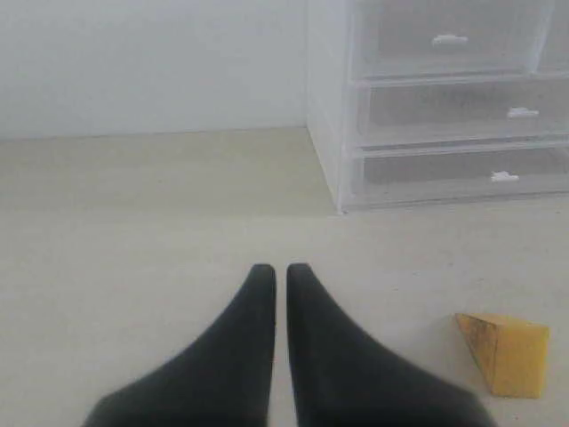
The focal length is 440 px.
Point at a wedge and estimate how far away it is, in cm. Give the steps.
Position in the image: (507, 351)
Endpoints: (471, 353), (546, 360)
Apparent size = √((546 − 471)² + (360 − 353)²) = 75 px
Real size ≈ 5.0 cm
Distance = focal length × real size ÷ apparent size = 440 × 5.0 ÷ 75 = 29.3 cm
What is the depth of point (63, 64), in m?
0.616
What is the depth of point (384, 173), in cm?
47.8
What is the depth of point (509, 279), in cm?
39.6
